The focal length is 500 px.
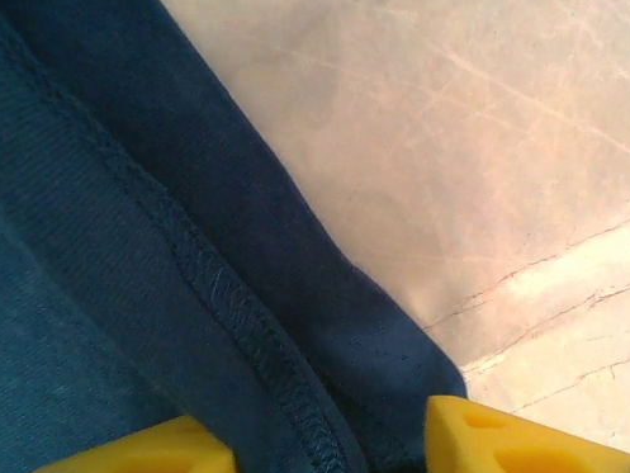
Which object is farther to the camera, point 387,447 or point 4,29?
point 387,447

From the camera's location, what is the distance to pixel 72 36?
7.2cm

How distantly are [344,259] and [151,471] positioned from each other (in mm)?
45

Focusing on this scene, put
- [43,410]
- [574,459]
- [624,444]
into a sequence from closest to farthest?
[574,459]
[43,410]
[624,444]

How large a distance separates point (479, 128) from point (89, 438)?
0.089 metres

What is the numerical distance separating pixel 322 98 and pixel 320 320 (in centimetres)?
3.8

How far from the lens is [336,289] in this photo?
8.9 centimetres

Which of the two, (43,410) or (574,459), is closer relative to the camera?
(574,459)

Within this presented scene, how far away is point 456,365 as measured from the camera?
10.2 centimetres

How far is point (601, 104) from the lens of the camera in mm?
87

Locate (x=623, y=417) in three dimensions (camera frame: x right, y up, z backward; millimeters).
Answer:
(72, -43, -113)

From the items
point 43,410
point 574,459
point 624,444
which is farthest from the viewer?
point 624,444

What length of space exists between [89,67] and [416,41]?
5.0 cm

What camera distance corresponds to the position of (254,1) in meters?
0.075

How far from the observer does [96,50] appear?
72 millimetres

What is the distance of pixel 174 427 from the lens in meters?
0.078

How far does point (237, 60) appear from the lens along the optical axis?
7.7cm

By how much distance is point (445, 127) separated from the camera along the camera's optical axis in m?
0.085

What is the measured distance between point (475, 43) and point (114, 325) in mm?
72

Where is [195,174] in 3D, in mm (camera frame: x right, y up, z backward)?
(-19, 10, -79)

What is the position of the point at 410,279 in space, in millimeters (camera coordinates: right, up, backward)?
(18, -8, -94)

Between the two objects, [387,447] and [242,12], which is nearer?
[242,12]

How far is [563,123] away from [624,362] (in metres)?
0.058
